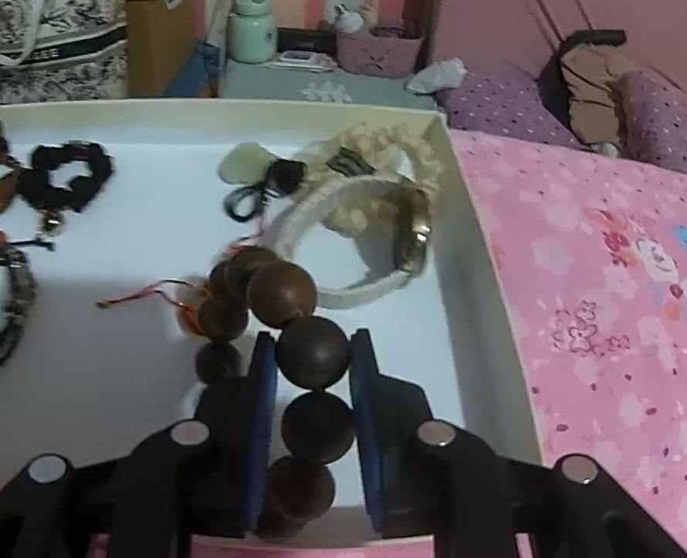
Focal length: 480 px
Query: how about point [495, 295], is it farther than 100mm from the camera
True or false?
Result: true
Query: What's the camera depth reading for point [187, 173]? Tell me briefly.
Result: 271mm.
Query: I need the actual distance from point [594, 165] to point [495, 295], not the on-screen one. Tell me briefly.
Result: Straight line: 201mm.
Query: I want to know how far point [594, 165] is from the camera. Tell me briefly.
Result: Roughly 324mm.
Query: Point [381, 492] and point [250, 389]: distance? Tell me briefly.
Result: 36mm
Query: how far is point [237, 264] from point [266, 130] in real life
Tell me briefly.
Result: About 169mm.
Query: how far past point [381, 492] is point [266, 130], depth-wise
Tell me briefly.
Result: Around 212mm deeper.
